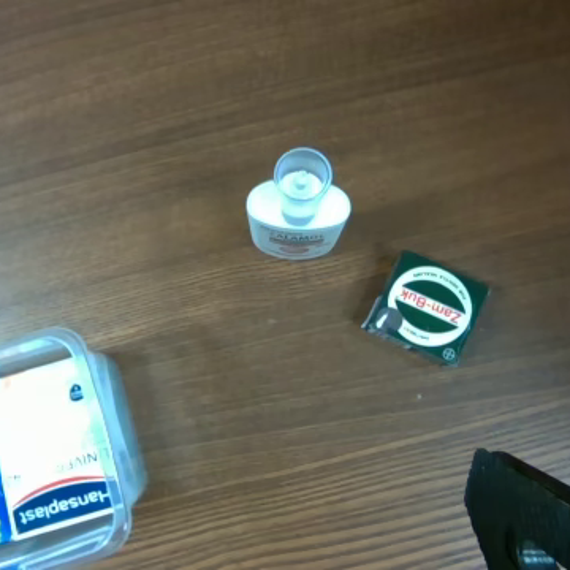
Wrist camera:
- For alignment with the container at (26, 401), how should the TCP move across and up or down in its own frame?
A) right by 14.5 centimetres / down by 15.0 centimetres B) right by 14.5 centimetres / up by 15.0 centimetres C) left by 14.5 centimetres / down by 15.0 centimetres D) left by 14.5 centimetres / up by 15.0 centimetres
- C)
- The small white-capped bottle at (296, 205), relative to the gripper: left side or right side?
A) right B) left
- A)
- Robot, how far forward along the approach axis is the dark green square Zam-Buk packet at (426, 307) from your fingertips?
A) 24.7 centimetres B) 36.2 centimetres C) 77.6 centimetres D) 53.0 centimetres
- A)
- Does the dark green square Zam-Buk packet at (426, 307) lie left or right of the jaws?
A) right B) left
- A)
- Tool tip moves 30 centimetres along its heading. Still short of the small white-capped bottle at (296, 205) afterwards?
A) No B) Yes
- A)
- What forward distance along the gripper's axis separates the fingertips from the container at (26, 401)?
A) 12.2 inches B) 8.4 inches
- B)
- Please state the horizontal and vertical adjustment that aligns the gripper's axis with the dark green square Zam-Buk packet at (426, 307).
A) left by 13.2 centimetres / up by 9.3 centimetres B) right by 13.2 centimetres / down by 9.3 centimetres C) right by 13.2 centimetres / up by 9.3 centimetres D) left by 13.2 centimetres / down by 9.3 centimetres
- B)
